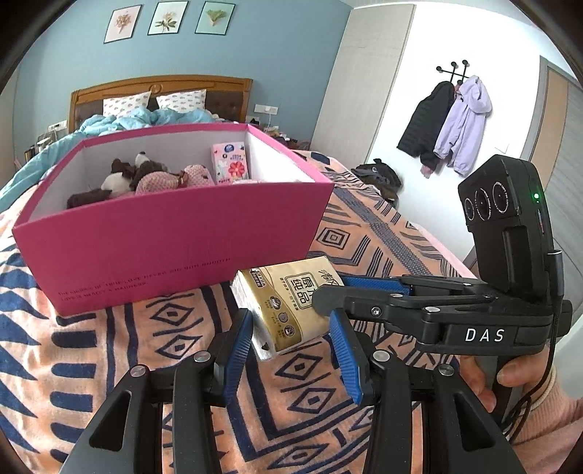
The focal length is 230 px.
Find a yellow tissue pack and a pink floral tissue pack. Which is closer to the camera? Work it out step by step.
Yellow tissue pack: pixel (287, 302), depth ≈ 12.7 cm
Pink floral tissue pack: pixel (230, 162), depth ≈ 33.3 cm
Depths: 12.7 < 33.3
Closer: yellow tissue pack
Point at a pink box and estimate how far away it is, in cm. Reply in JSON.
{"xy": [175, 240], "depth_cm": 15.6}
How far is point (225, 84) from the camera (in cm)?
154.8
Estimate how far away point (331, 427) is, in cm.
13.7
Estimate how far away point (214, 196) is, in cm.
15.1
